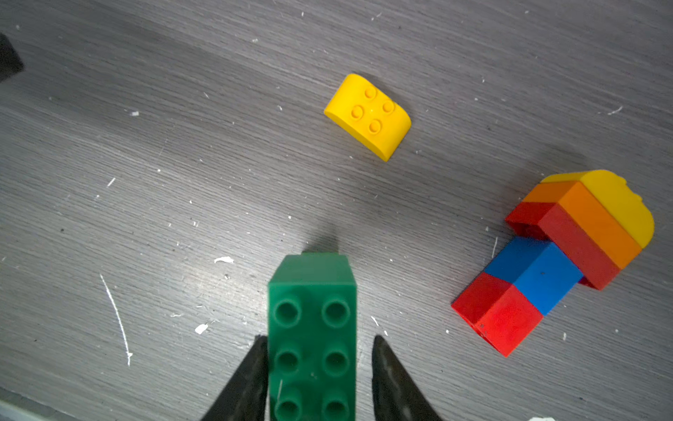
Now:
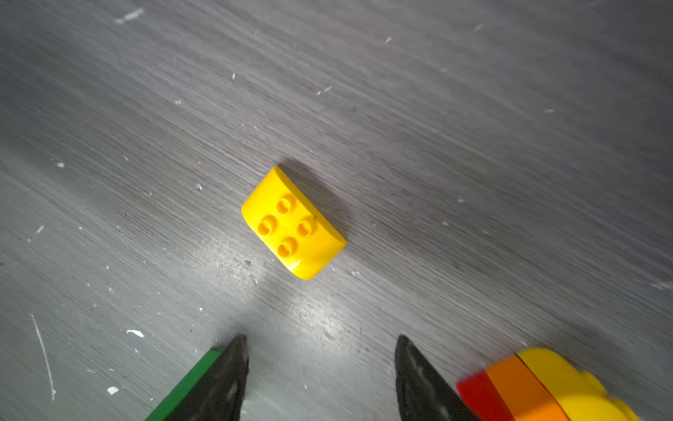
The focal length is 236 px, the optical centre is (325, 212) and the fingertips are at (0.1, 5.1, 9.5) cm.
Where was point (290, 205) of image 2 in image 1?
[374, 92]
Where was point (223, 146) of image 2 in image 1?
[298, 70]
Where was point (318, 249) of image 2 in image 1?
[399, 122]
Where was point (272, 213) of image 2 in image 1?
[359, 102]
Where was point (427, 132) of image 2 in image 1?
[453, 36]
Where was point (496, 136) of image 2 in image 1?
[498, 32]
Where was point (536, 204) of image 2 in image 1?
[530, 73]
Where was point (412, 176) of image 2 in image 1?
[448, 69]
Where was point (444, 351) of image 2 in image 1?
[491, 195]
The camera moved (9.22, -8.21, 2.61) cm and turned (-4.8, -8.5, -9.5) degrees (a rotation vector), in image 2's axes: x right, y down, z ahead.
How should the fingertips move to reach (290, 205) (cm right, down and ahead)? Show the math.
Same point in image 1: (374, 92)
Lens distortion: small
Corrected for the turn = (374, 92) rotated by (4.8, 8.5, 9.5) degrees = (439, 73)
Disparity in x = 439 − 290 = 149 px
Pixels from centre = 439 − 325 = 114 px
Depth = (focal length × move right − pixels from centre × move ahead) / disparity = (236 × 9.22 − 114 × 2.61) / 149 = (2175.92 − 297.54) / 149 = 1878.38 / 149 = 12.6 cm
Right of the camera = (x − centre x) × depth / focal length = (290 − 325) × 12.6 / 236 = -1.9 cm
Down from the camera = (y − centre y) × depth / focal length = (205 − 212) × 12.6 / 236 = -0.4 cm
From the fingertips = (right, down, depth) − fingertips = (-1.9, -0.4, 12.6) − (0.1, 5.1, 9.5) = (-2.0, -5.5, 3.1) cm
Between the fingers? no
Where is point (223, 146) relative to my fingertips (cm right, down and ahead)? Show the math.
Same point in image 1: (298, 70)
Lens distortion: small
Corrected for the turn = (298, 70) rotated by (4.8, 8.5, 9.5) degrees = (359, 42)
Disparity in x = 359 − 223 = 136 px
Pixels from centre = 359 − 325 = 34 px
Depth = (focal length × move right − pixels from centre × move ahead) / disparity = (236 × 9.22 − 34 × 2.61) / 136 = (2175.92 − 88.74) / 136 = 2087.18 / 136 = 15.3 cm
Right of the camera ≈ -6.7 cm
Down from the camera ≈ -4.0 cm
From the fingertips = (right, down, depth) − fingertips = (-6.7, -4.0, 15.3) − (0.1, 5.1, 9.5) = (-6.8, -9.1, 5.8) cm
Between the fingers? no
